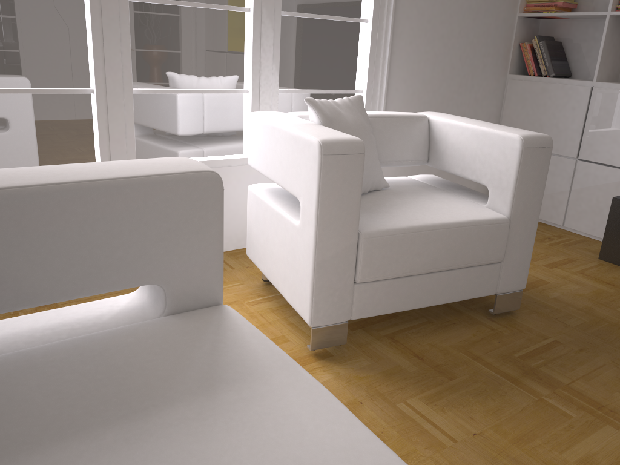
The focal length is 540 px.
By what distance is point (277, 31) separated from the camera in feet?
9.37

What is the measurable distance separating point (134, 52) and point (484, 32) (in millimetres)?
2436

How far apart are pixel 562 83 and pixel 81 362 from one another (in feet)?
11.9

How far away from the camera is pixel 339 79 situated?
127 inches

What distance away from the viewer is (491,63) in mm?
3879

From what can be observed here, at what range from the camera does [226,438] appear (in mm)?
861

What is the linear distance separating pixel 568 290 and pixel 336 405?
2240 mm

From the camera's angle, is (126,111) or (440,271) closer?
(440,271)

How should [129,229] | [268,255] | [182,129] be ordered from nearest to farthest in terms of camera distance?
[129,229], [268,255], [182,129]

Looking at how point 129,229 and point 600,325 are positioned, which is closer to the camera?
point 129,229

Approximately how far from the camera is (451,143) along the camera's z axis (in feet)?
8.45

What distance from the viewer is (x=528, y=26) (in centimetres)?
399

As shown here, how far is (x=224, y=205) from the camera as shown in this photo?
2.97 meters

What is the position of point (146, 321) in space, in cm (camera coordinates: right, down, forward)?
(-37, 23, 123)

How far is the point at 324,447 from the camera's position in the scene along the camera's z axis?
86 cm

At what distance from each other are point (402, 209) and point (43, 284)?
1504 millimetres

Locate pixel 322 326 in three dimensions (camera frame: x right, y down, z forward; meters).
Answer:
(0.05, 0.40, 2.04)

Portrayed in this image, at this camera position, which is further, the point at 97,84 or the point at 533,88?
the point at 533,88

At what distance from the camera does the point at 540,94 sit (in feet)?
12.5

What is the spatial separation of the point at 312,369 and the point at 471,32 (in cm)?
273

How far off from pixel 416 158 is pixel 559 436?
1437mm

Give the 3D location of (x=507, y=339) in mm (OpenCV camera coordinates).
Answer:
(833, 502, 2269)

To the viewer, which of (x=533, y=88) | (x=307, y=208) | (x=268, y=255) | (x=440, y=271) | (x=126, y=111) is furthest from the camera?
(x=533, y=88)
